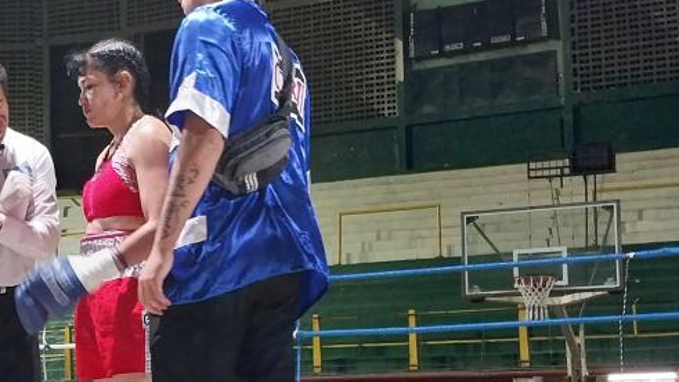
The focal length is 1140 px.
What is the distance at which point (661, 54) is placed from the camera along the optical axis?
48.3 feet

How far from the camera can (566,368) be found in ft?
42.3

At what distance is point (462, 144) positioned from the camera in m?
15.2

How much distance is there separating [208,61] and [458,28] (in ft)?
43.7

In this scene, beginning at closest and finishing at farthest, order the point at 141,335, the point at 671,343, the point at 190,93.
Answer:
the point at 190,93, the point at 141,335, the point at 671,343

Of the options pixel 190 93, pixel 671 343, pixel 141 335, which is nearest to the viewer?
pixel 190 93

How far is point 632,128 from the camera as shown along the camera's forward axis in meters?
14.7

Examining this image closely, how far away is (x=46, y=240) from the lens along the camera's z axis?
2.88 m

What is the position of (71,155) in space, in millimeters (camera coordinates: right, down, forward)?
(-3723, -504, 15576)

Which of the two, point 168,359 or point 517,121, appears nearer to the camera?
point 168,359

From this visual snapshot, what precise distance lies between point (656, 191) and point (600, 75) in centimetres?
160

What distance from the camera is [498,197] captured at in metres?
14.9

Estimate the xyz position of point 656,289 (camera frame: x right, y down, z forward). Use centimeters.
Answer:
(365, 118, 1388)

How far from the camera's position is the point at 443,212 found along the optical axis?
15.0 metres

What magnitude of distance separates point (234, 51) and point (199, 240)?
1.24 feet

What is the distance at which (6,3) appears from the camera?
52.7ft

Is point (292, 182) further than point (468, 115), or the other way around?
point (468, 115)

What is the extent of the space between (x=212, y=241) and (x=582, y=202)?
12317mm

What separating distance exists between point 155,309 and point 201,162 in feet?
1.01

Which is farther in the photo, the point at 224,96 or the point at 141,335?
the point at 141,335

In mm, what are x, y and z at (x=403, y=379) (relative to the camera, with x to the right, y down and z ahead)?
(770, 2321, 14076)

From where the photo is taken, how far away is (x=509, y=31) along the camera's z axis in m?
15.1

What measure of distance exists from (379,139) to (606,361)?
4.24m
